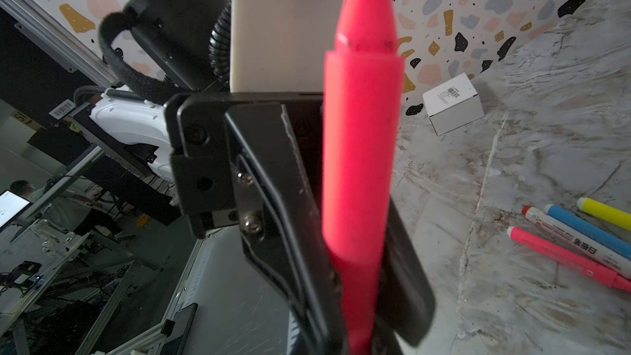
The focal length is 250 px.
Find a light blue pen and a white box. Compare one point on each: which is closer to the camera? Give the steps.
Light blue pen: at (612, 240), depth ≈ 25.3 cm
White box: at (453, 104), depth ≈ 47.0 cm
Depths: 25.3 < 47.0
Closer to the camera: light blue pen
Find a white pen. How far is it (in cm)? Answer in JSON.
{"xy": [579, 245], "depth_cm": 26.5}
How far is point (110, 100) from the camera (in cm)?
29.2
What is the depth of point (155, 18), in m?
0.140
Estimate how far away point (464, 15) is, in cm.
56.2
